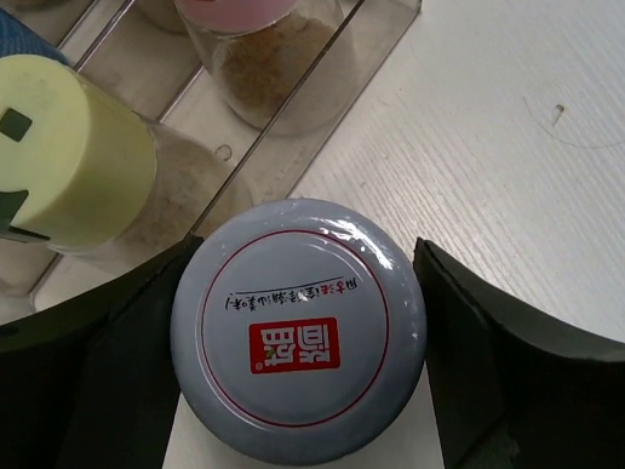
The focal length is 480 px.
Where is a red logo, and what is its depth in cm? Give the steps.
Location: (296, 344)
Edge pixels: (249, 349), (338, 342)
Span in pixels = sqrt((338 - 249)**2 + (349 - 342)**2) = 89 px
Real span ~ 2.0 cm
Depth = focal length * real span / span in pixels = 480 * 2.0 / 89 = 10.8 cm
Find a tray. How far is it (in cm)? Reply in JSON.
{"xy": [376, 23], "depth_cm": 19.8}
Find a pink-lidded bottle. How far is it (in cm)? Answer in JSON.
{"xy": [258, 5], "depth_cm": 13.8}
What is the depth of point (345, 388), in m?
0.100
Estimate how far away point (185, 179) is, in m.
0.158
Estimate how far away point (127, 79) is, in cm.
21.4
